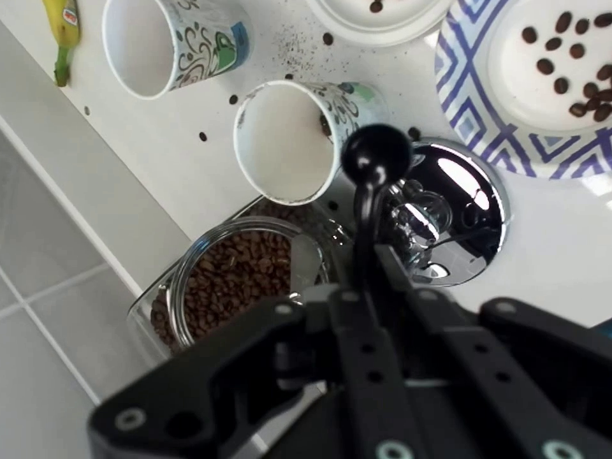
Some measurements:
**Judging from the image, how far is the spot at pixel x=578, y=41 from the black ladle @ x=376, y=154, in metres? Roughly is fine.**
0.25 m.

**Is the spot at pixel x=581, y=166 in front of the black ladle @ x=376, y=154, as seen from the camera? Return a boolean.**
False

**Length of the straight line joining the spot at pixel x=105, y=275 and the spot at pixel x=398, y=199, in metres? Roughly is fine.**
0.34 m.

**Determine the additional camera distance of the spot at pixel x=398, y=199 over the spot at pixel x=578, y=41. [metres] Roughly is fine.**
0.08 m.

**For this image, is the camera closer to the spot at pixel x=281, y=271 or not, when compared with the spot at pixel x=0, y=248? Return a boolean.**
True

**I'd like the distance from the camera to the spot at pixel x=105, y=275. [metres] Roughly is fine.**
0.52 m.

